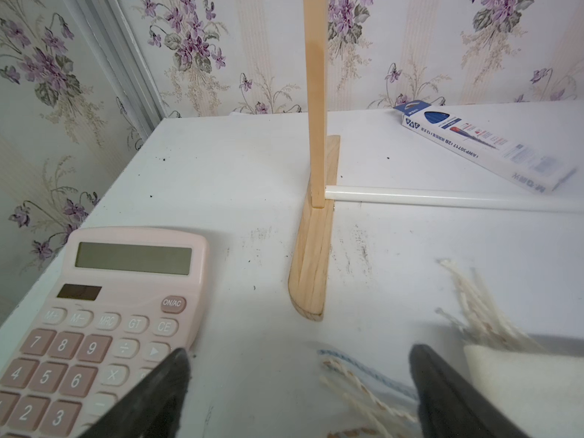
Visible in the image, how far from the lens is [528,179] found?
242 mm

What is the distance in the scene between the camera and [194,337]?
0.596ft

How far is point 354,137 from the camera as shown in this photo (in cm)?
34.0

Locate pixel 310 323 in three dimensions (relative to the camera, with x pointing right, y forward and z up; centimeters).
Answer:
(1.4, 18.7, -7.2)

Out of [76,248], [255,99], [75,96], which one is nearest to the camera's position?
[76,248]

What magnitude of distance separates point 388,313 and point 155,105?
47.1 cm

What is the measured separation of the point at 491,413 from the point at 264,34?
1.442 ft

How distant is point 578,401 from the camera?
0.12 m

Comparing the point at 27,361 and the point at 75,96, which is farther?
the point at 75,96

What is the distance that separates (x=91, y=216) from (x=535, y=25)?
24.10 inches

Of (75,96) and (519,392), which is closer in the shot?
(519,392)

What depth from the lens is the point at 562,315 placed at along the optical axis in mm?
169

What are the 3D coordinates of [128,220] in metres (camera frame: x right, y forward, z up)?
(-0.176, 0.278, -0.002)

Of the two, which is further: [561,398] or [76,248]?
[76,248]

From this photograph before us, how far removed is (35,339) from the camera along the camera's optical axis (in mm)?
178

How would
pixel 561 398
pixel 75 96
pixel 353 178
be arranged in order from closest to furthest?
pixel 561 398 < pixel 353 178 < pixel 75 96

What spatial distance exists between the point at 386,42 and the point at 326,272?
34.2 centimetres

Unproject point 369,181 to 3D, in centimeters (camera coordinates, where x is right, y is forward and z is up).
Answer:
(8.8, 28.0, 4.0)

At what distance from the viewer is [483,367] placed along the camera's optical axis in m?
0.13

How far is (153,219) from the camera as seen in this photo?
27.5 cm

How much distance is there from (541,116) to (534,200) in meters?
0.20

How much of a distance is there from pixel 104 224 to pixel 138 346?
0.17 meters

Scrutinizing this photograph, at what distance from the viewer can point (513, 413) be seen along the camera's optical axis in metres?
0.12
